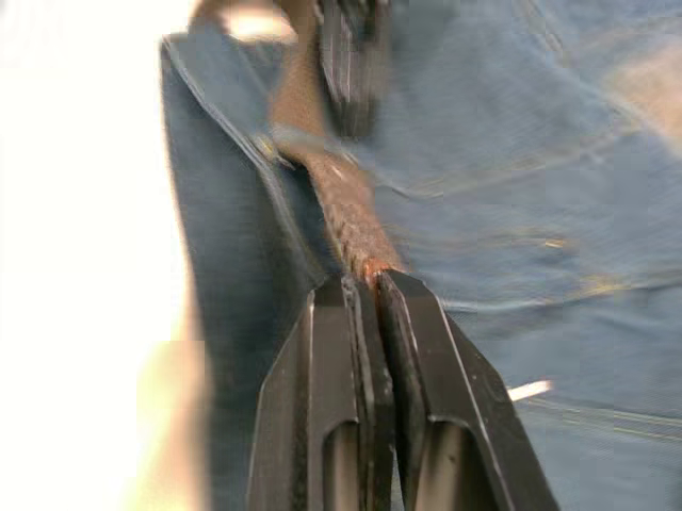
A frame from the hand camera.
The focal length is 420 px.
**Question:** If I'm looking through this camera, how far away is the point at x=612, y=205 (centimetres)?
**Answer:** 24.7

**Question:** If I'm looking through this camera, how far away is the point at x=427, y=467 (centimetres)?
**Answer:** 6.0

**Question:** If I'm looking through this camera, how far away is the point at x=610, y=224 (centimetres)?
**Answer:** 24.3

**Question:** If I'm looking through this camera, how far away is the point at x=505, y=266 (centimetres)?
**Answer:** 22.5

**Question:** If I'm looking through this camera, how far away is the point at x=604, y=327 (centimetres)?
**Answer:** 22.3

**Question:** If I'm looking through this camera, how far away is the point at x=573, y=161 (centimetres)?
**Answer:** 25.7

